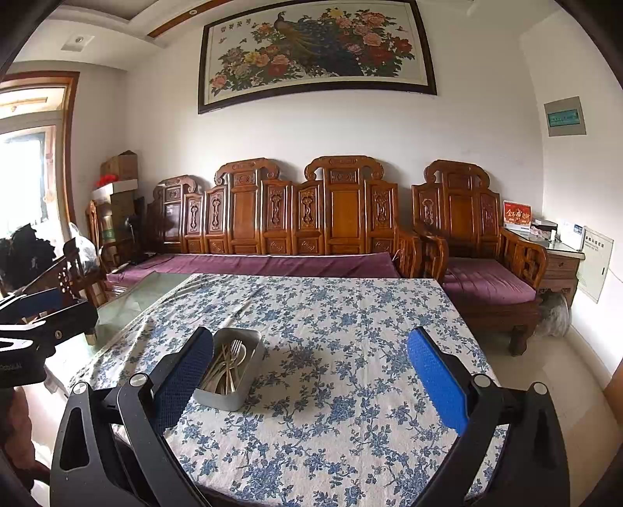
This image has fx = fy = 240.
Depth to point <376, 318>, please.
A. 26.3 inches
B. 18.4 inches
A. 26.3 inches
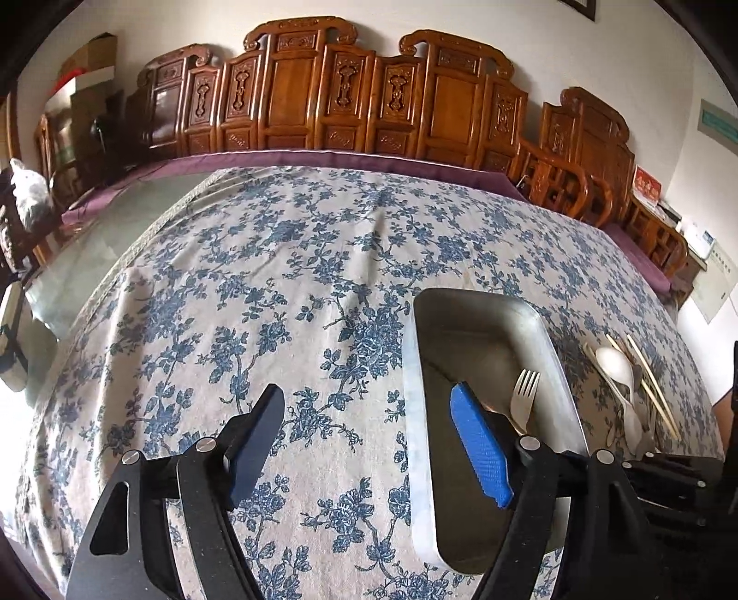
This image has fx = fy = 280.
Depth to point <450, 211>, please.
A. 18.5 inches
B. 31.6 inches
A. 18.5 inches
